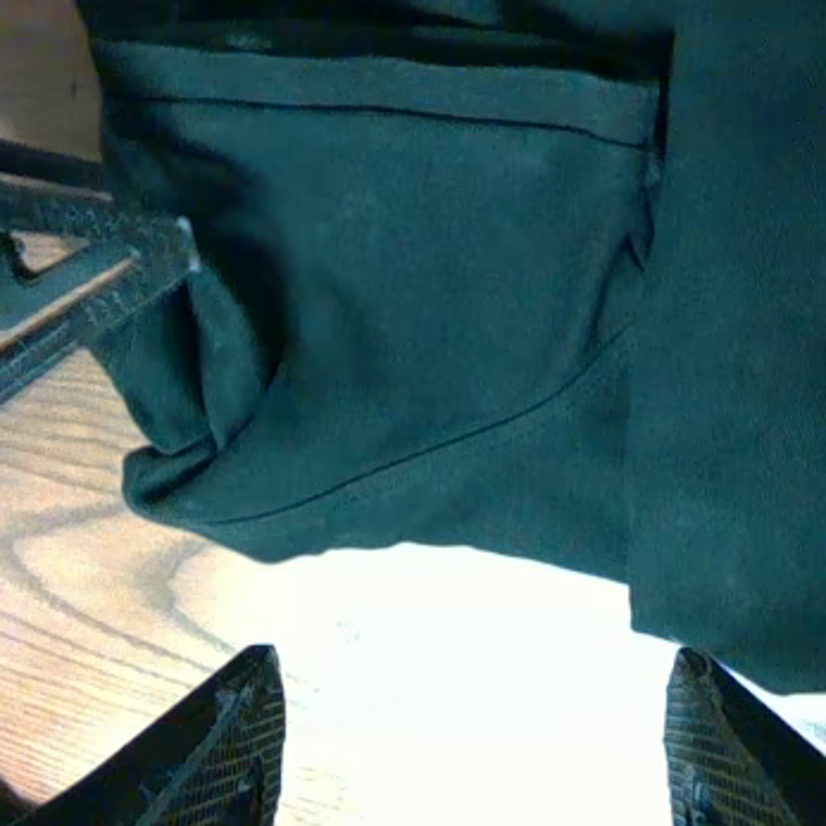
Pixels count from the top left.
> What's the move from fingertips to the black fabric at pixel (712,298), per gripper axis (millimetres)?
right 61, up 17, forward 127
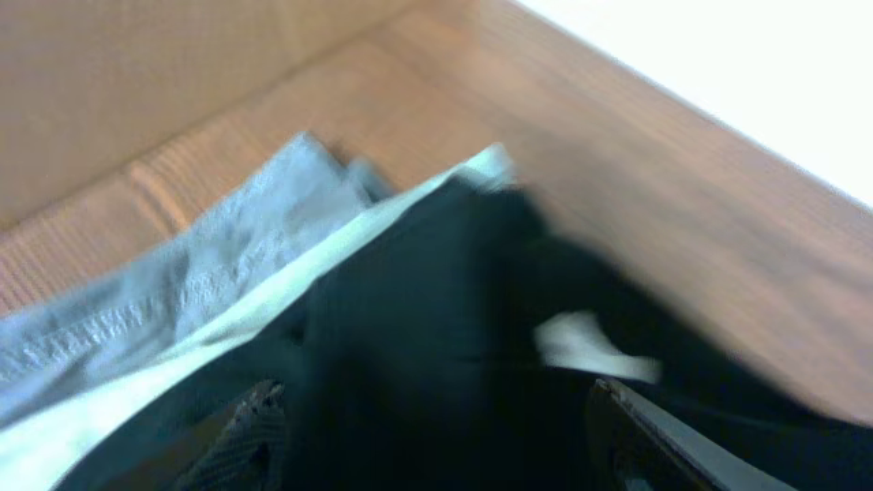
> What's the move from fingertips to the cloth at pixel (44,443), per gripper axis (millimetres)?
left 143, down 62, forward 40
